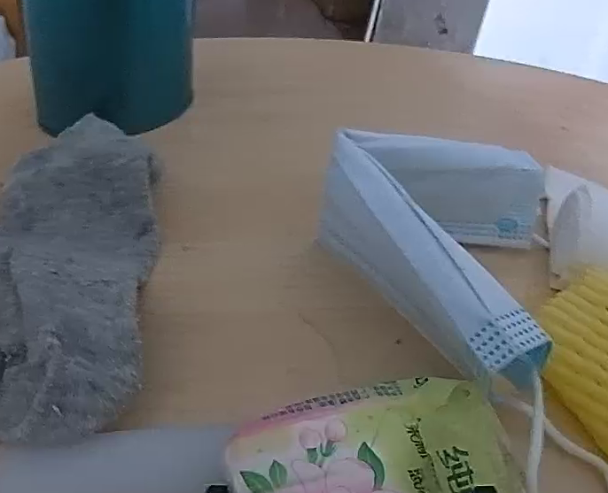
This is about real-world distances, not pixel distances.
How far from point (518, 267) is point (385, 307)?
0.07m

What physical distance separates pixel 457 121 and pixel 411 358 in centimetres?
18.6

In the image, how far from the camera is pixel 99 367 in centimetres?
13.0

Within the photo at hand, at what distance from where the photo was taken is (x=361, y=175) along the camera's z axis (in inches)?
6.34

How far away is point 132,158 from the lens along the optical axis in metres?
0.20

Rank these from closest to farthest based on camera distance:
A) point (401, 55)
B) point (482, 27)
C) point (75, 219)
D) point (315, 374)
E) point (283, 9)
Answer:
point (315, 374) < point (75, 219) < point (401, 55) < point (482, 27) < point (283, 9)

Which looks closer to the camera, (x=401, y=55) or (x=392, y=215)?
(x=392, y=215)

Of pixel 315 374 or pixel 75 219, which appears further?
pixel 75 219

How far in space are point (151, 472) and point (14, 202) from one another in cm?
12.5

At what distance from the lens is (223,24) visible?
268.2cm

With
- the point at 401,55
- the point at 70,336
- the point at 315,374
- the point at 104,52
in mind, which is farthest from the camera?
the point at 401,55

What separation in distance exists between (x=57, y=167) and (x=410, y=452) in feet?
0.57

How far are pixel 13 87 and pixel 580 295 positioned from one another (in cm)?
33.2

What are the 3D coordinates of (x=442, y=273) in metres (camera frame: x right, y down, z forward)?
(0.036, 0.006, 0.139)

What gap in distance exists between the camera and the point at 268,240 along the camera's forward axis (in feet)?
0.67

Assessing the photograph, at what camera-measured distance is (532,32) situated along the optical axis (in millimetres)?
1473

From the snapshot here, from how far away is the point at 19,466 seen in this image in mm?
118

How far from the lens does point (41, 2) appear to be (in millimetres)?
214

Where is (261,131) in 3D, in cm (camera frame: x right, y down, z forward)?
(-2.1, -5.8, 26.8)

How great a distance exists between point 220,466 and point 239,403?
2.5 cm

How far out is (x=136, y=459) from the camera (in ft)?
0.41

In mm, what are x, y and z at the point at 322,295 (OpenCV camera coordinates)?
(6, 17, 185)

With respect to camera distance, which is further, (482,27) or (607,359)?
(482,27)
